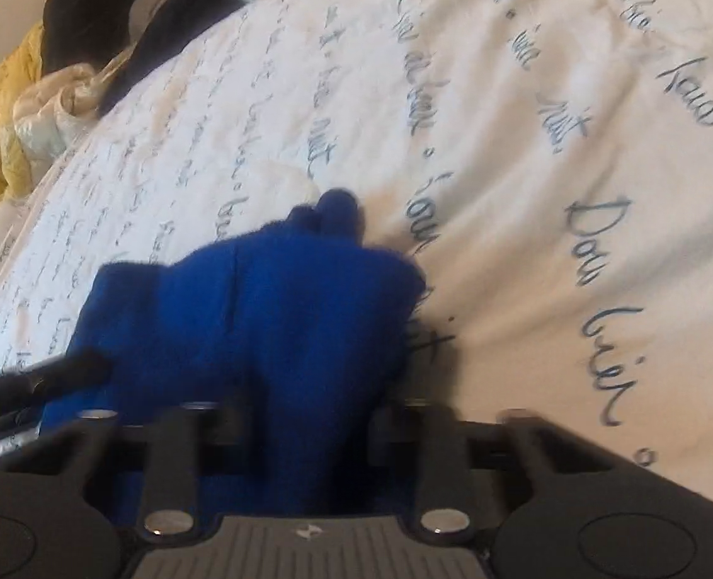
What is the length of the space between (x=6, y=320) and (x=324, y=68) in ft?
1.545

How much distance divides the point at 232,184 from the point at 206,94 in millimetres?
178

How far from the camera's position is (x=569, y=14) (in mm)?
196

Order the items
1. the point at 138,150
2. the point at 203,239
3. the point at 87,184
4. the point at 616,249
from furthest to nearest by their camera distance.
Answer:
the point at 87,184 → the point at 138,150 → the point at 203,239 → the point at 616,249

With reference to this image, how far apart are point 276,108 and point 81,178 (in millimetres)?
372

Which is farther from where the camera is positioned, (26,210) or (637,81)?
(26,210)

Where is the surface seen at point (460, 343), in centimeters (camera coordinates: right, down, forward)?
(3.5, 1.8, 15.5)

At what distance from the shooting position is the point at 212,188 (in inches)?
11.81

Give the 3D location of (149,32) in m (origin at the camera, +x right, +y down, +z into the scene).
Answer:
(-0.328, -0.418, 0.628)

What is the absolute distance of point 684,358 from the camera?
111mm

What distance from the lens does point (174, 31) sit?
0.604 meters

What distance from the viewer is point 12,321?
429 millimetres

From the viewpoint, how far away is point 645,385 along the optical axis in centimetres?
11.5

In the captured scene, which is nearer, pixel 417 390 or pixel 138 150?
pixel 417 390

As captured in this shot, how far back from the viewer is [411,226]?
189 millimetres

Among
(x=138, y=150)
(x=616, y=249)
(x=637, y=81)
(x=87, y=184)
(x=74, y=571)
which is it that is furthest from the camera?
(x=87, y=184)

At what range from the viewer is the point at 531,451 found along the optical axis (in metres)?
0.075

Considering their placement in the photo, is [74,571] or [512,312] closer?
[74,571]

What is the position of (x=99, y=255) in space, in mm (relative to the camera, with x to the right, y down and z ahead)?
(-218, -28, 359)

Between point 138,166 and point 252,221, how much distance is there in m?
0.230

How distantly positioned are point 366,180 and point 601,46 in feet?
0.438

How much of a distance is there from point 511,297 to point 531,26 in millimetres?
153

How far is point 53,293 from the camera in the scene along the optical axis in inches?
15.29
